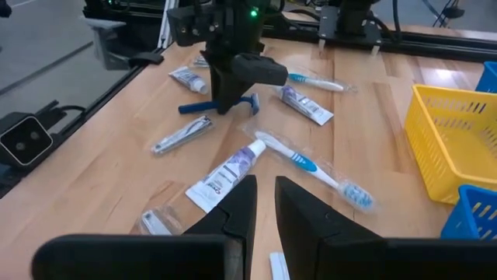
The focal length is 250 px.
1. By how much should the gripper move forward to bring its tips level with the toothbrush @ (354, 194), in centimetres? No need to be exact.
12
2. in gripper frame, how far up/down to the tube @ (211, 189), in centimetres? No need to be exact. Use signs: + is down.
8
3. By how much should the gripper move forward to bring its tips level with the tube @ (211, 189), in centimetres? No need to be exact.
13
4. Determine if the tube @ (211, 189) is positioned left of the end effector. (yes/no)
yes
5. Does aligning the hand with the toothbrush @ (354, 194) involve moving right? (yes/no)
yes
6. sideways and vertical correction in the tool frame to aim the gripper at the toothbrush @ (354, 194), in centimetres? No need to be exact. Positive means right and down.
[10, 8]
